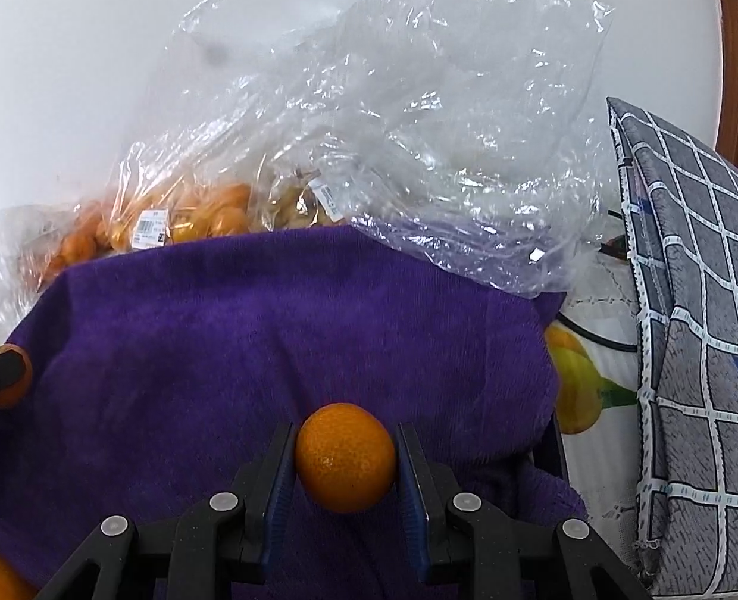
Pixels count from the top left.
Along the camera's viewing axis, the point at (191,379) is 17 cm out.
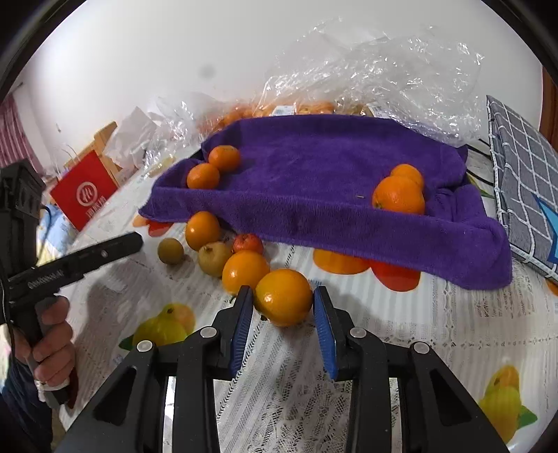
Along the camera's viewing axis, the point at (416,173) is 16 cm out.
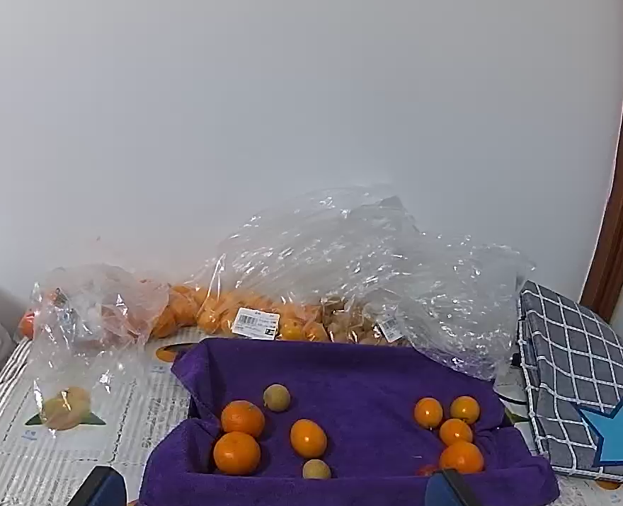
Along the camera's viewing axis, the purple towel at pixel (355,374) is 50 cm out.
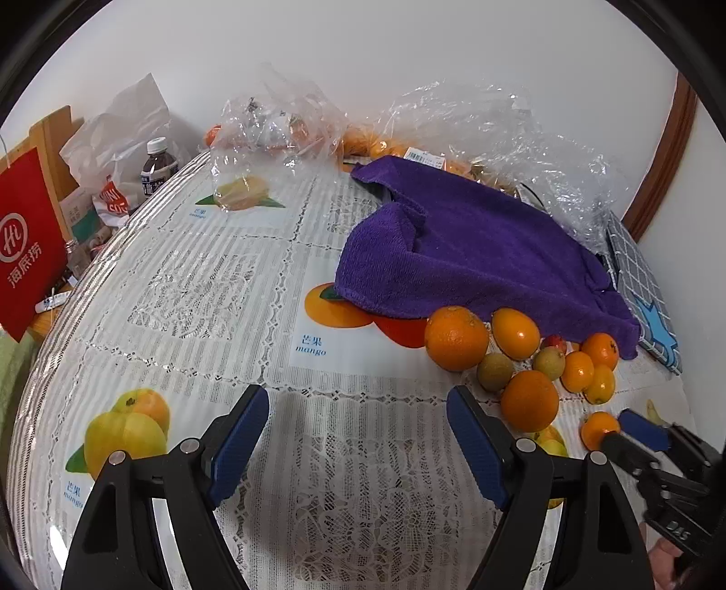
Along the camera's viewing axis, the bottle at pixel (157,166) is 27 cm out.
